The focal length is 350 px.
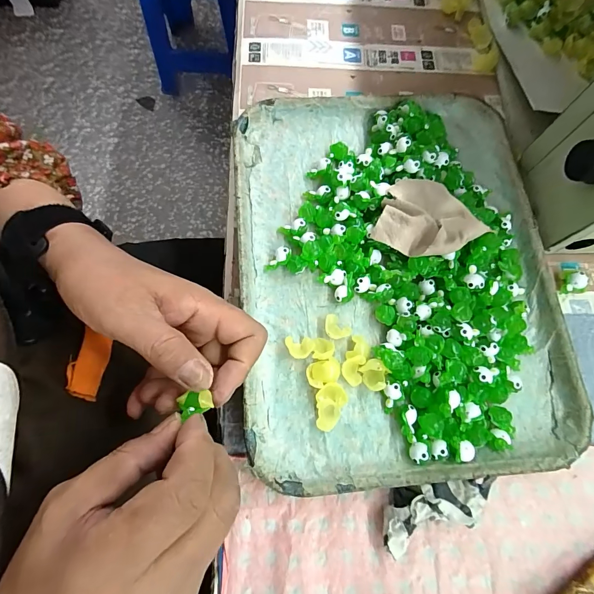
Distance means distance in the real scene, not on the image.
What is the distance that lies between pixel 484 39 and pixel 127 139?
1.21 m

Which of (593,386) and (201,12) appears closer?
(593,386)

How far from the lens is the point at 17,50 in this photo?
1350 mm

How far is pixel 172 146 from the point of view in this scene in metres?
1.25

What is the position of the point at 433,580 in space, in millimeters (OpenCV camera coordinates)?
(97, 202, 249)

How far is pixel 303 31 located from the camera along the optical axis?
39.7 cm

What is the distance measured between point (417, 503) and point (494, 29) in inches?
19.50

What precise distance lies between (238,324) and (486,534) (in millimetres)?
239

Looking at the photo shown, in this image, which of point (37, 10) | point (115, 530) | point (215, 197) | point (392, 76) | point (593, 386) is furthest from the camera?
point (37, 10)

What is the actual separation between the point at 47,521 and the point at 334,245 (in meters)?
0.25

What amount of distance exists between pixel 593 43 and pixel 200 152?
1.11 metres

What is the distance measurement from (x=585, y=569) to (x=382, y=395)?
0.602 ft

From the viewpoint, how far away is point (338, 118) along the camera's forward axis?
1.157 ft

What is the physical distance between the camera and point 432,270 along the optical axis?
0.956 feet

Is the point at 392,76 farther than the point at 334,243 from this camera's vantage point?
Yes

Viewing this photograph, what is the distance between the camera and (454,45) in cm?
40.2

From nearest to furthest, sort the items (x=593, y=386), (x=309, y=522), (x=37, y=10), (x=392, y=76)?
(x=309, y=522), (x=593, y=386), (x=392, y=76), (x=37, y=10)

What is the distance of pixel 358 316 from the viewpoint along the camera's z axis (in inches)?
11.70

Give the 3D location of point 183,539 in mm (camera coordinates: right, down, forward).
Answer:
(-50, 108, 155)

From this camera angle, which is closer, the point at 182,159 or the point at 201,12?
the point at 182,159

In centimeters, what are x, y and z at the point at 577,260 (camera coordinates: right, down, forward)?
(26.3, -3.4, 32.8)

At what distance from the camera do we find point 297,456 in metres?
0.26

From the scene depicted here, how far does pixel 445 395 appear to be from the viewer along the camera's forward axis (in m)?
0.26
